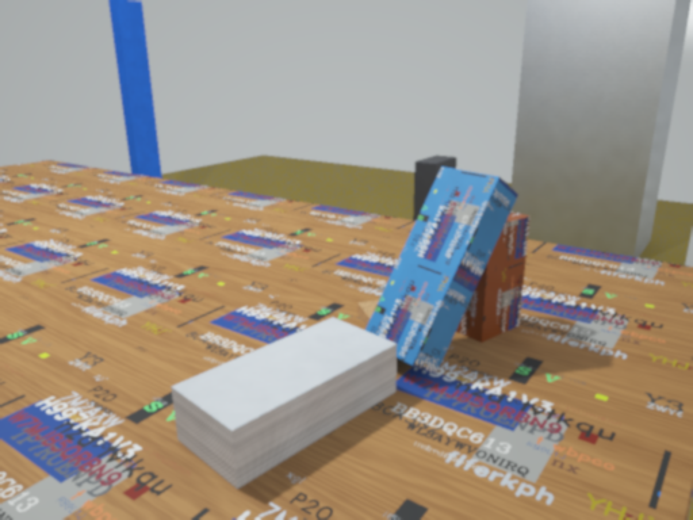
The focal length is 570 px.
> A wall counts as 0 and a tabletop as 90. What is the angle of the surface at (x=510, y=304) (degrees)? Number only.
0
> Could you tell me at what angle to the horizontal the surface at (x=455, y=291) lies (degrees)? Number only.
89
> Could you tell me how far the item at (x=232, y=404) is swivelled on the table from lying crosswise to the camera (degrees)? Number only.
46
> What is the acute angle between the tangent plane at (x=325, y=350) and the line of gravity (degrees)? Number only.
90
